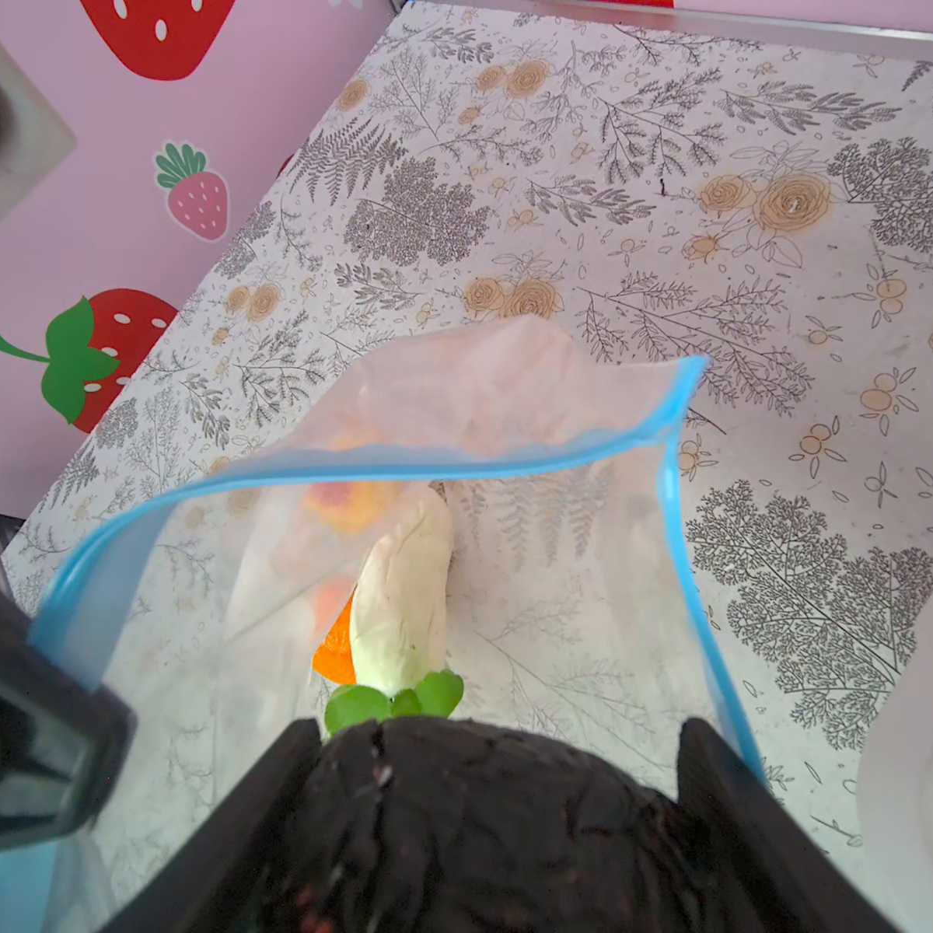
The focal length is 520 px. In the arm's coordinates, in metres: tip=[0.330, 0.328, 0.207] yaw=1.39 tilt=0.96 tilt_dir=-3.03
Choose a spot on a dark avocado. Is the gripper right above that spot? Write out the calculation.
Dark avocado: pixel (490, 825)
Going straight down, the gripper lands at: (494, 751)
Offset right in the image ~ 0.008 m
Offset up in the image ~ -0.007 m
Image right, in the arm's axes = (cos(yaw), sin(yaw)) = (cos(1.39), sin(1.39)) = (0.180, 0.984)
Image up, in the arm's axes = (-sin(yaw), cos(yaw)) = (-0.984, 0.180)
Move = offset right * image right + offset up * image up = 0.008 * (0.180, 0.984) + (-0.007) * (-0.984, 0.180) = (0.008, 0.007) m
Target = tip + move = (0.330, 0.328) + (0.008, 0.007) = (0.338, 0.335) m
Length of the move = sqrt(0.008**2 + 0.007**2) = 0.011 m
Lined up (within 0.02 m)? 0.011 < 0.02, so yes
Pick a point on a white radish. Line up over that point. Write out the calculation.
White radish: pixel (404, 589)
Going straight down, the gripper lands at: (494, 751)
Offset right in the image ~ -0.099 m
Offset up in the image ~ 0.059 m
Image right, in the arm's axes = (cos(yaw), sin(yaw)) = (cos(1.39), sin(1.39)) = (0.180, 0.984)
Image up, in the arm's axes = (-sin(yaw), cos(yaw)) = (-0.984, 0.180)
Move = offset right * image right + offset up * image up = -0.099 * (0.180, 0.984) + 0.059 * (-0.984, 0.180) = (-0.076, -0.087) m
Target = tip + move = (0.330, 0.328) + (-0.076, -0.087) = (0.254, 0.241) m
Length of the move = sqrt((-0.076)**2 + (-0.087)**2) = 0.116 m
Already lined up (within 0.02 m)? 0.116 >= 0.02, so no
